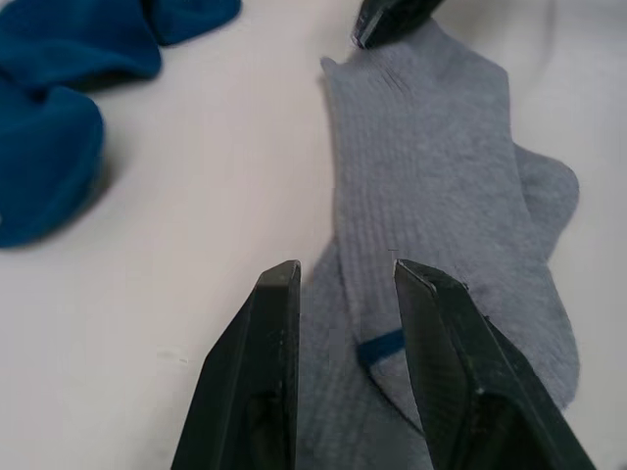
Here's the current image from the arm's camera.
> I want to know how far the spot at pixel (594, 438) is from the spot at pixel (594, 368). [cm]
2.2
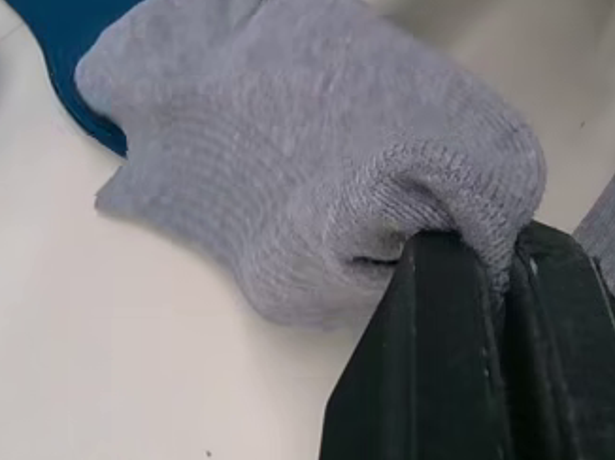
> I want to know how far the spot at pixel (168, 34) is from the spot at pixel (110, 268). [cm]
6.9
